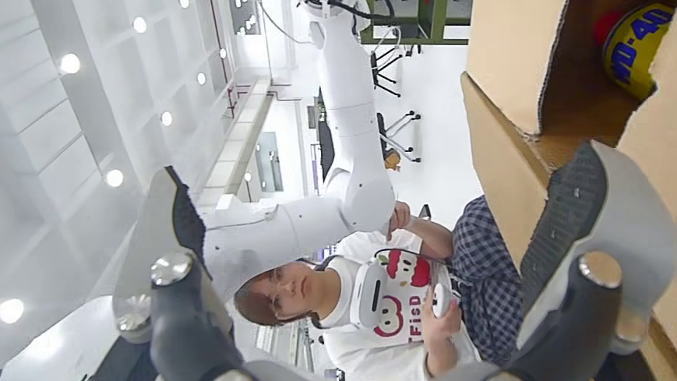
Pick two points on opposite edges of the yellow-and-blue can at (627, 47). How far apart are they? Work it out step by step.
Physical span ~ 5.7 cm
Endpoints: (619, 86), (637, 7)
Span in pixels = sqrt((637 - 619)**2 + (86 - 7)**2) = 81 px
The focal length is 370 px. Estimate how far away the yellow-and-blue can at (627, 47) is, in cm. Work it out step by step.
Depth = focal length * physical span / span in pixels = 370 * 5.7 / 81 = 26.0 cm
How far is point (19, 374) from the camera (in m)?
0.288
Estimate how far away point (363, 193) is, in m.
0.602
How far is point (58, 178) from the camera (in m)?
3.938
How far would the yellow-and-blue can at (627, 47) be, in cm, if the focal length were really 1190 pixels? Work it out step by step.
Depth = focal length * physical span / span in pixels = 1190 * 5.7 / 81 = 83.7 cm
